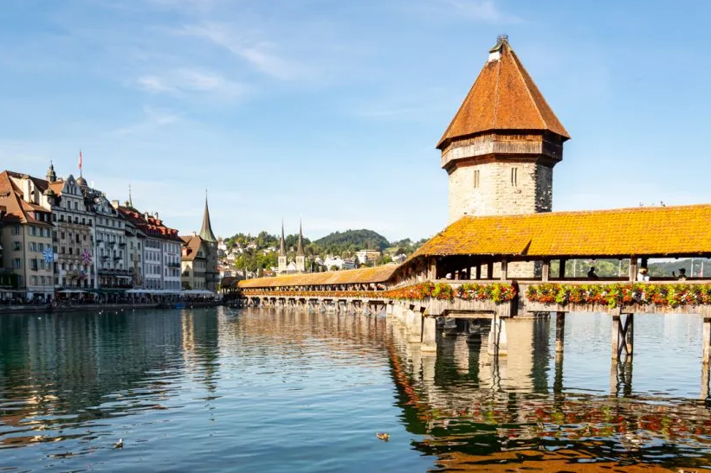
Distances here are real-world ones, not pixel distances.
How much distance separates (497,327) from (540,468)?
17.1 meters

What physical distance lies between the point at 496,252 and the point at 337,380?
8986 mm

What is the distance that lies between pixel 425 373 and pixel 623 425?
1087 centimetres

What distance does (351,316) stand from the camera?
3003 inches

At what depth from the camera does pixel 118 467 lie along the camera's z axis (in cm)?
1397

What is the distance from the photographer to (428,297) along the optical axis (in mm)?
30197

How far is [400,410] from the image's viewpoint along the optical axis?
2039cm

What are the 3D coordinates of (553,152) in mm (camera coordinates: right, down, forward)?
(16333, -6932, 53218)

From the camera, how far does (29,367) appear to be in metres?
30.5

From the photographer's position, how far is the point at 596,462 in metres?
14.8

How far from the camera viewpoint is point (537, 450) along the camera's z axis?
15.6 m

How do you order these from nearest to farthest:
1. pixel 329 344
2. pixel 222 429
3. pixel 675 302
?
1. pixel 222 429
2. pixel 675 302
3. pixel 329 344

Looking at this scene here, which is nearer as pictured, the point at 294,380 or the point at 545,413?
the point at 545,413

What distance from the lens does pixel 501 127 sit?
167 ft

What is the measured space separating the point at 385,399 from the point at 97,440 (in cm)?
986

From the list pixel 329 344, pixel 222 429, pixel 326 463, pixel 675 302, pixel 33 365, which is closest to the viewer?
pixel 326 463

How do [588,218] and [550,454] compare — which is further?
[588,218]

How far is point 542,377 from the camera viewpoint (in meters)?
27.6

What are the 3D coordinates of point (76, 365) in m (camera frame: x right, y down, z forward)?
(-14.17, 6.56, 31.46)

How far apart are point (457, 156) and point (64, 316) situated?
53.4 m

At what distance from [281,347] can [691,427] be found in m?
26.7

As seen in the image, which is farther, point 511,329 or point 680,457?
point 511,329

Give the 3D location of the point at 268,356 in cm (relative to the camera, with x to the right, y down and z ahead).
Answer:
(-494, 679, 3548)
